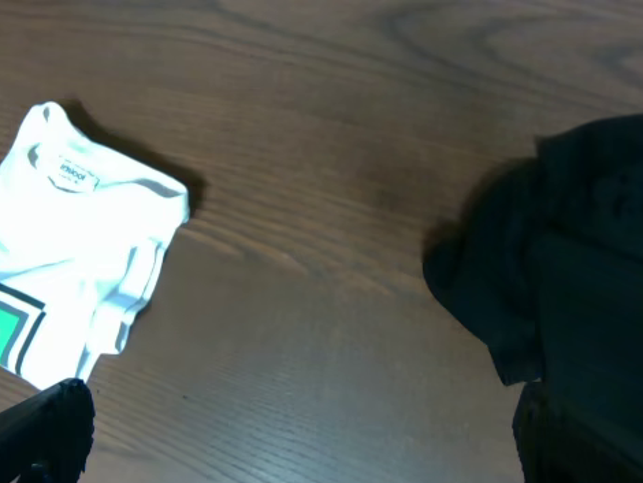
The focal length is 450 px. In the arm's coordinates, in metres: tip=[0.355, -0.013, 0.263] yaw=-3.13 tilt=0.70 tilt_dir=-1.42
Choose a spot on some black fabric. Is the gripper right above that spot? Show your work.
Black fabric: pixel (624, 186)
Where the gripper would land: (335, 368)
Gap right in the image ≈ 0.224 m
Gap up in the image ≈ 0.137 m
Image right, in the arm's axes = (cos(yaw), sin(yaw)) = (cos(-3.13), sin(-3.13)) = (-1.000, -0.012)
Image up, in the arm's axes = (-sin(yaw), cos(yaw)) = (0.012, -1.000)
Move = gap right × image right + gap up × image up = 0.224 × (-1.000, -0.012) + 0.137 × (0.012, -1.000) = (-0.222, -0.140) m
New position = tip + move = (0.355, -0.013) + (-0.222, -0.140) = (0.133, -0.153) m
Length of the move = √((-0.222)² + (-0.140)²) = 0.262 m
Lined up (within 0.02 m)? 0.262 ≥ 0.02, so no
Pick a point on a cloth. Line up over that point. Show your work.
Cloth: pixel (34, 278)
Where the gripper would land: (335, 368)
Gap right in the image ≈ -0.247 m
Gap up in the image ≈ 0.070 m
Image right, in the arm's axes = (cos(yaw), sin(yaw)) = (cos(-3.13), sin(-3.13)) = (-1.000, -0.012)
Image up, in the arm's axes = (-sin(yaw), cos(yaw)) = (0.012, -1.000)
Move = gap right × image right + gap up × image up = -0.247 × (-1.000, -0.012) + 0.070 × (0.012, -1.000) = (0.248, -0.067) m
New position = tip + move = (0.355, -0.013) + (0.248, -0.067) = (0.603, -0.080) m
Length of the move = √(0.248² + (-0.067)²) = 0.257 m
Lined up to begin with (within 0.02 m)? 0.257 ≥ 0.02, so no
